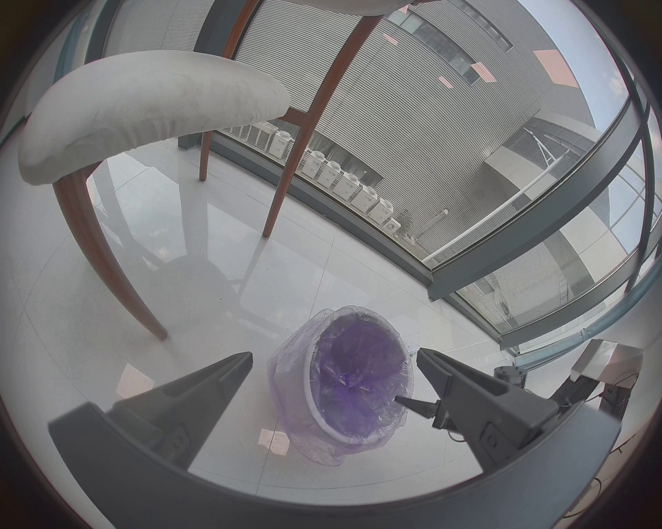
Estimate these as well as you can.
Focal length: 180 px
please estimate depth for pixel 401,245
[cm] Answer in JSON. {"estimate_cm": 90.1}
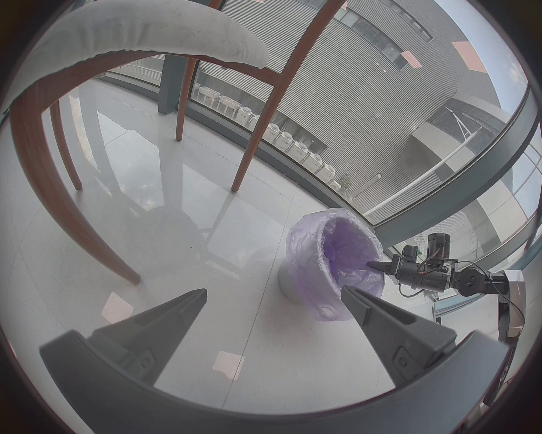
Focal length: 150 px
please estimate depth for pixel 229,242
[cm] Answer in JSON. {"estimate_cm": 43.5}
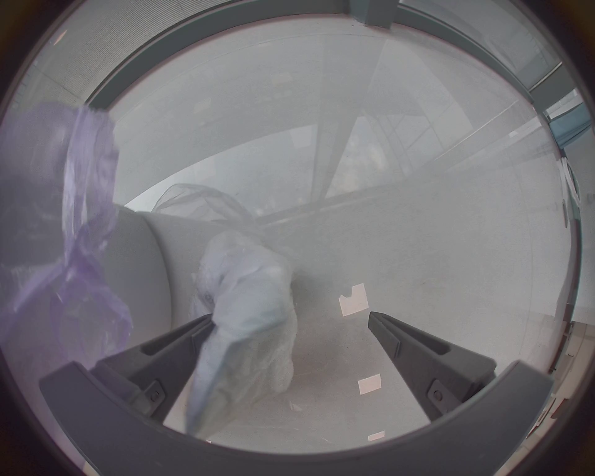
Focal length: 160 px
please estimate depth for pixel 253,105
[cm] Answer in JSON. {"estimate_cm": 17.1}
